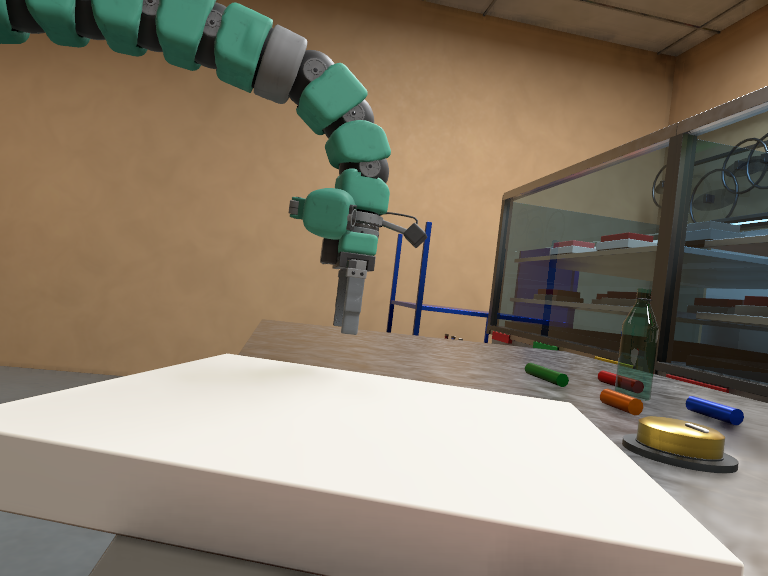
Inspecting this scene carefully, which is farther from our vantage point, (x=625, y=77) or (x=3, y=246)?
(x=625, y=77)

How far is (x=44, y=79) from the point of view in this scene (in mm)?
4762

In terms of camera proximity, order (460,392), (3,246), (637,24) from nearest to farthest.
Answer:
(460,392) < (3,246) < (637,24)

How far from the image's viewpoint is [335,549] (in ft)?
0.91

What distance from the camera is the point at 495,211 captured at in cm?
551.7

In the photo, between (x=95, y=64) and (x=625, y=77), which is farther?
(x=625, y=77)

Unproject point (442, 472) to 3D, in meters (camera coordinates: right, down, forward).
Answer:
(0.036, 0.112, 0.327)

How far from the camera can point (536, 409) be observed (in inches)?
22.54

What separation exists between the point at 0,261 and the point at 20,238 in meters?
0.26

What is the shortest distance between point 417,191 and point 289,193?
126.2 cm

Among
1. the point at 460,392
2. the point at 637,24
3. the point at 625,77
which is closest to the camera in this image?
the point at 460,392

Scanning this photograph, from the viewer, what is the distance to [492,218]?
5512 mm

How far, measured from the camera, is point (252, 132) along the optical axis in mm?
5081

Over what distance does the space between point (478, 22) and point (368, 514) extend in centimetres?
597.7

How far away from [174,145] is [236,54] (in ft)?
15.59

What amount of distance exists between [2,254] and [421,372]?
5033 millimetres

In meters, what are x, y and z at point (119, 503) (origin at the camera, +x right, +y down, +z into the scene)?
(-0.145, 0.118, 0.294)

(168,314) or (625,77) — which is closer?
(168,314)

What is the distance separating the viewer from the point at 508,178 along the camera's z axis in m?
5.54

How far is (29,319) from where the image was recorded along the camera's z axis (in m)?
4.77

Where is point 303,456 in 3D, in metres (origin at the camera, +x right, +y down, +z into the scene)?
(-0.049, 0.102, 0.326)

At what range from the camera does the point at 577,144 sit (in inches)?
223.09

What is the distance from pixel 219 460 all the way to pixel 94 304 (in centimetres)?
521.2
